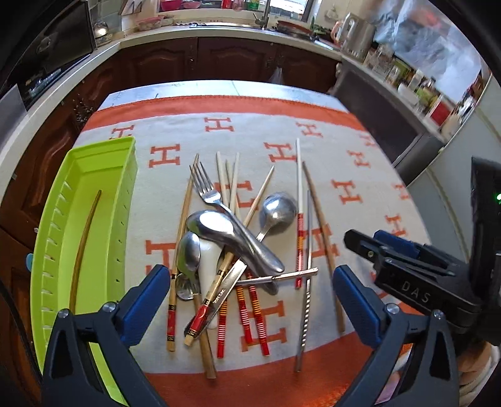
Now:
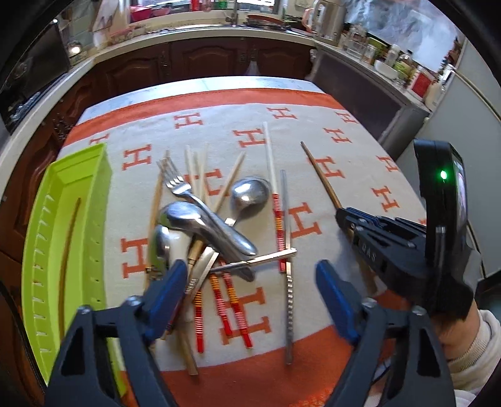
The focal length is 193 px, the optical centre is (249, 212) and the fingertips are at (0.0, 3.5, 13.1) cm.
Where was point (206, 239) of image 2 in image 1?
[236, 252]
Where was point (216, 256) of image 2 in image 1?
[244, 269]
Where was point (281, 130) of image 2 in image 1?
[308, 148]
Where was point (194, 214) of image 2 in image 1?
[226, 226]
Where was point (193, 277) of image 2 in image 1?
[222, 288]
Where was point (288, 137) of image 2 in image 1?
[314, 156]
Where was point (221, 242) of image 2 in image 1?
[251, 256]
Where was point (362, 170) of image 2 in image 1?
[378, 197]
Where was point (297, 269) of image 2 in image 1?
[315, 287]
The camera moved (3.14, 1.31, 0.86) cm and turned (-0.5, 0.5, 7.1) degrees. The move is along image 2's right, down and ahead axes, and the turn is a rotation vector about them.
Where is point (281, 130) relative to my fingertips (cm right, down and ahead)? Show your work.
In image 1: (308, 148)
Lens distortion: too large to triangulate
Depth by eye ≈ 29.9 cm
Right of the camera ≈ 5.3 cm
Down from the camera ≈ -13.7 cm
From the fingertips = (right, down, depth) − fingertips = (5.3, -13.7, 29.9) − (0.0, 3.5, 13.1) = (5.3, -17.2, 16.8) cm
Between the fingers? no
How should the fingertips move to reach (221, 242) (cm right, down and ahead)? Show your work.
In image 1: (251, 256)
Lens distortion: small
Corrected for the turn = (251, 256) rotated by (0.5, -0.5, -7.1) degrees = (255, 254)
Parallax in x = 255 − 221 = 34 px
Pixels from centre = 255 − 249 = 6 px
Depth = (focal length × move right − pixels from centre × move ahead) / parallax = (193 × 3.14 − 6 × 0.86) / 34 = (606.02 − 5.16) / 34 = 600.86 / 34 = 17.7 cm
Right of the camera = (x − centre x) × depth / focal length = (221 − 249) × 17.7 / 193 = -2.6 cm
Down from the camera = (y − centre y) × depth / focal length = (242 − 212) × 17.7 / 193 = 2.8 cm
From the fingertips = (right, down, depth) − fingertips = (-2.6, 2.8, 17.7) − (0.0, 3.5, 13.1) = (-2.6, -0.7, 4.6) cm
Between the fingers? no
